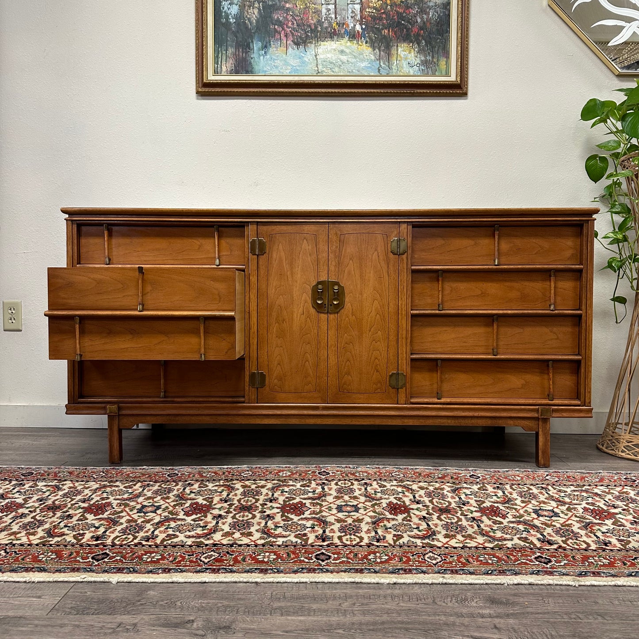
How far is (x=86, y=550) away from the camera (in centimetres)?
108

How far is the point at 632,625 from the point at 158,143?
2.38m

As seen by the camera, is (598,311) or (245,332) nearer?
(245,332)

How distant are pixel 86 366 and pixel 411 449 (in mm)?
1333

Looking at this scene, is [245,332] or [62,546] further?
[245,332]

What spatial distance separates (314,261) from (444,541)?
0.99m

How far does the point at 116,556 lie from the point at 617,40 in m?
2.84

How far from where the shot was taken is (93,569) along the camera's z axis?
1010mm

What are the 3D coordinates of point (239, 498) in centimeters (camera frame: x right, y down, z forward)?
(-25, 55, 137)

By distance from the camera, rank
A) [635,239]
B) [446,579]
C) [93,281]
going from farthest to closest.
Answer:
[635,239]
[93,281]
[446,579]

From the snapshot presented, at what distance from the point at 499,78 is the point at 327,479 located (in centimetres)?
198

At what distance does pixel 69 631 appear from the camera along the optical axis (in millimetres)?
829

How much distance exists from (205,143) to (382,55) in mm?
942

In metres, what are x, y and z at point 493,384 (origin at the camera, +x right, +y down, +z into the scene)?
(0.65, 0.24, 1.66)

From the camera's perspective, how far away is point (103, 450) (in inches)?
73.0

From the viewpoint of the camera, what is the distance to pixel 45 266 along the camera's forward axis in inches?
85.0

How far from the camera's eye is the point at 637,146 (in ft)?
6.02

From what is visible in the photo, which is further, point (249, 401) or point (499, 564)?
point (249, 401)

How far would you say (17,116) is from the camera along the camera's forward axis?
2.15 metres

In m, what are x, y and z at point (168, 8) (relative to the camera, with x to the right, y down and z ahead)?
(-0.72, -1.49, 2.12)

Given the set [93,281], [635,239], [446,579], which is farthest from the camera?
[635,239]

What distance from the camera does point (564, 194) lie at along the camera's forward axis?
2.12 metres

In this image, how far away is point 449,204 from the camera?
7.02 feet
